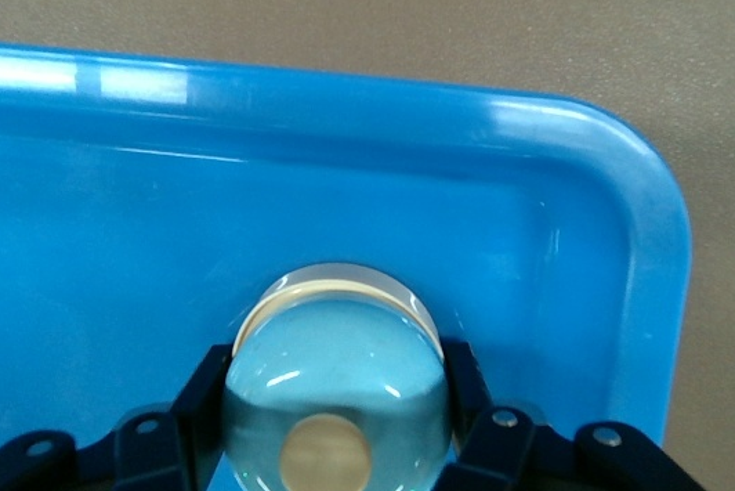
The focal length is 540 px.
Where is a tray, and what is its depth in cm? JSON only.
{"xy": [346, 184], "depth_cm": 15.0}
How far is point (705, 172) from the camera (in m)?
0.15
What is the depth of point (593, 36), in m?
0.15
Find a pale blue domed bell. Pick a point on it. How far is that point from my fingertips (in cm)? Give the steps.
Where the fingertips would meet: pixel (339, 365), depth ~ 16.4 cm
Pale blue domed bell: pixel (337, 383), depth ~ 12.1 cm
Ahead = object depth - fingertip depth = 12.1 - 16.4 = -4.3 cm
Right of the fingertips ~ 0.2 cm
Down from the fingertips ~ -1.2 cm
Straight-line distance = sqrt(ahead**2 + right**2 + down**2) = sqrt((-4.3)**2 + 0.2**2 + (-1.2)**2) = 4.5 cm
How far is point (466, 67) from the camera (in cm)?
14.8
